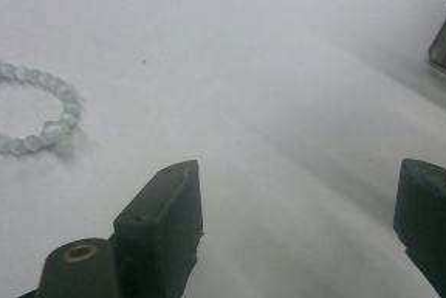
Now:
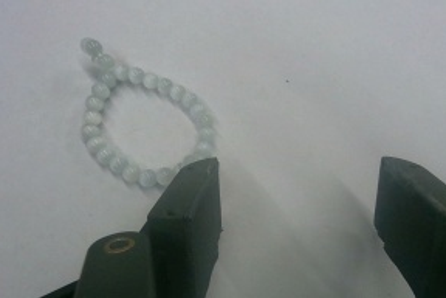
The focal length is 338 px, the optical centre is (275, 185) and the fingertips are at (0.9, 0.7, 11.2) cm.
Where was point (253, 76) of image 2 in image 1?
[114, 61]
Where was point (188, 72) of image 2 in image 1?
[59, 64]
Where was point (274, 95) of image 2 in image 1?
[133, 73]
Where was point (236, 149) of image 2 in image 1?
[98, 118]
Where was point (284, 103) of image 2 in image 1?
[140, 78]
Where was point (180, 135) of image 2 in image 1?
[50, 112]
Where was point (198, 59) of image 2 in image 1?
[67, 53]
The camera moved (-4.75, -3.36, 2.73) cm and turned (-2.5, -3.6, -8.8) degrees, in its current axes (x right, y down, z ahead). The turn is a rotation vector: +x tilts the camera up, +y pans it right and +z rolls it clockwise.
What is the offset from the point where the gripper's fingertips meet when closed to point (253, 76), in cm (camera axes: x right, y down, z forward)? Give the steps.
Match in image 1: (114, 61)
Lens distortion: small
With the camera's turn undone = (114, 61) rotated by (2.5, 3.6, 8.8) degrees = (158, 26)
Parallax in x = 158 - 253 = -95 px
Pixels from centre = 158 - 275 = -117 px
Depth = (focal length × move right - pixels from centre × move ahead) / parallax = (338 × (-4.75) - (-117) × 2.73) / (-95) = (-1605.5 - (-319.41)) / (-95) = -1286.09 / (-95) = 13.5 cm
Right of the camera = (x - centre x) × depth / focal length = (253 - 275) × 13.5 / 338 = -0.9 cm
Down from the camera = (y - centre y) × depth / focal length = (76 - 185) × 13.5 / 338 = -4.4 cm
Offset = (right, down, depth) - fingertips = (-0.9, -4.4, 13.5) - (0.9, 0.7, 11.2) = (-1.8, -5.1, 2.3) cm
Between the fingers? no
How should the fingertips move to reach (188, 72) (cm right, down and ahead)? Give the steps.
Match in image 1: (59, 64)
Lens distortion: small
With the camera's turn undone = (59, 64) rotated by (2.5, 3.6, 8.8) degrees = (106, 22)
Parallax in x = 106 - 188 = -82 px
Pixels from centre = 106 - 275 = -169 px
Depth = (focal length × move right - pixels from centre × move ahead) / parallax = (338 × (-4.75) - (-169) × 2.73) / (-82) = (-1605.5 - (-461.37)) / (-82) = -1144.13 / (-82) = 14.0 cm
Right of the camera = (x - centre x) × depth / focal length = (188 - 275) × 14.0 / 338 = -3.6 cm
Down from the camera = (y - centre y) × depth / focal length = (72 - 185) × 14.0 / 338 = -4.7 cm
Offset = (right, down, depth) - fingertips = (-3.6, -4.7, 14.0) - (0.9, 0.7, 11.2) = (-4.5, -5.4, 2.8) cm
Between the fingers? no
